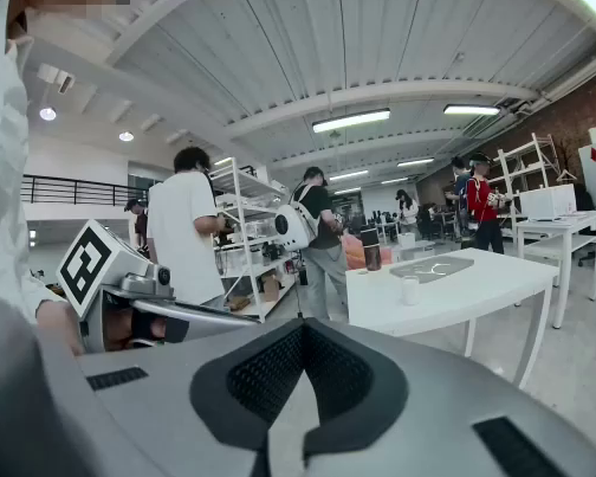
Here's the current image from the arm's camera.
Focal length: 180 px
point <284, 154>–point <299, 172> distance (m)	1.16
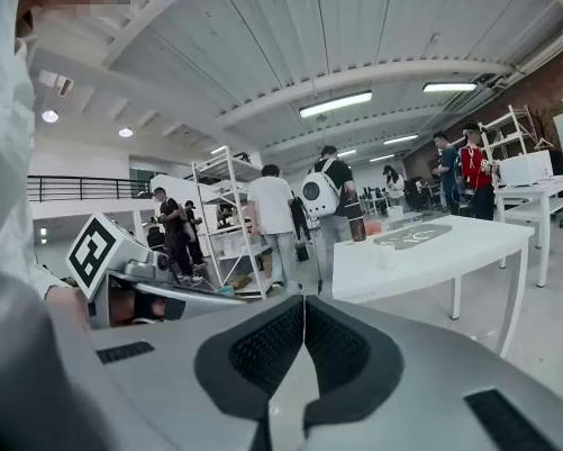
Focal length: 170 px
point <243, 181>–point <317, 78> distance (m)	2.32
